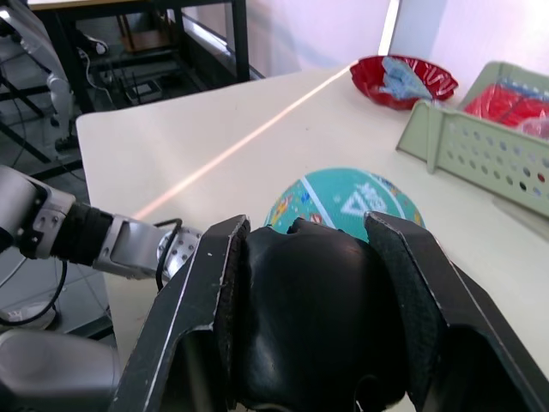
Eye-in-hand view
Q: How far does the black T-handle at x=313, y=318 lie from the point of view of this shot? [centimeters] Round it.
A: 7
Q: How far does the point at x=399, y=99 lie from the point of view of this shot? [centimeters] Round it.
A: 71
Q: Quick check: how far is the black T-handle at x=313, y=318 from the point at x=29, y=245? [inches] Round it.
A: 13
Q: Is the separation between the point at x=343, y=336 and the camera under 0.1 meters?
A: yep
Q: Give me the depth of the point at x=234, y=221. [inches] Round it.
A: 3
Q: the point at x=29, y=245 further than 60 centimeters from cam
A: nope
